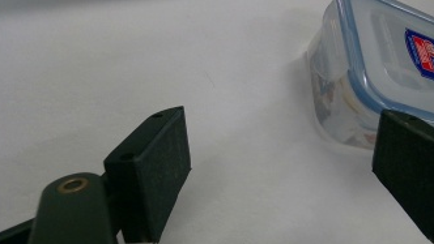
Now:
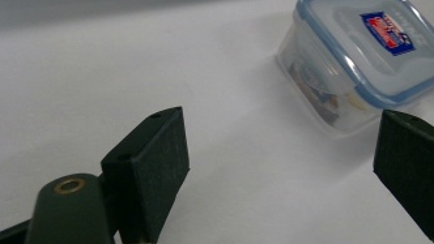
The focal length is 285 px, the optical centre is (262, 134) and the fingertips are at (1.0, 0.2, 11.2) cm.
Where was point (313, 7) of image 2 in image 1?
out of view
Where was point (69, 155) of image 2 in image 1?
[86, 148]
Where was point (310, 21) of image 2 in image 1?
[341, 7]
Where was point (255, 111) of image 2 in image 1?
[269, 109]
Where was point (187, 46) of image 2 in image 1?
[208, 33]
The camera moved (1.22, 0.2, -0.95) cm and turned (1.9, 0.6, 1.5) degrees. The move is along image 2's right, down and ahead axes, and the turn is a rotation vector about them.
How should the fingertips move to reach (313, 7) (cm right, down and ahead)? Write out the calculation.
Same point in image 1: out of view, so can't triangulate
Depth by eye ≈ 17.2 cm
Right of the camera = (x − centre x) × depth / focal length = (313 − 262) × 17.2 / 285 = 3.1 cm
Down from the camera = (y − centre y) × depth / focal length = (7 − 134) × 17.2 / 285 = -7.7 cm
Offset = (right, down, depth) − fingertips = (3.1, -7.7, 17.2) − (1.0, 0.2, 11.2) = (2.1, -7.9, 6.0) cm
Would closing now pinch that exact spot? no
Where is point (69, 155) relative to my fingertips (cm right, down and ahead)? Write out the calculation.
Same point in image 1: (86, 148)
Lens distortion: small
Corrected for the turn = (86, 148) rotated by (-1.9, -0.6, -1.5) degrees = (82, 162)
Parallax in x = 82 − 69 = 13 px
Pixels from centre = 82 − 262 = -180 px
Depth = (focal length × move right − pixels from centre × move ahead) / parallax = (285 × 1.22 − (-180) × (-0.95)) / 13 = (347.7 − 171) / 13 = 176.7 / 13 = 13.6 cm
Right of the camera = (x − centre x) × depth / focal length = (69 − 262) × 13.6 / 285 = -9.2 cm
Down from the camera = (y − centre y) × depth / focal length = (155 − 134) × 13.6 / 285 = 1.0 cm
Offset = (right, down, depth) − fingertips = (-9.2, 1.0, 13.6) − (1.0, 0.2, 11.2) = (-10.2, 0.8, 2.4) cm
Would closing now pinch that exact spot? no
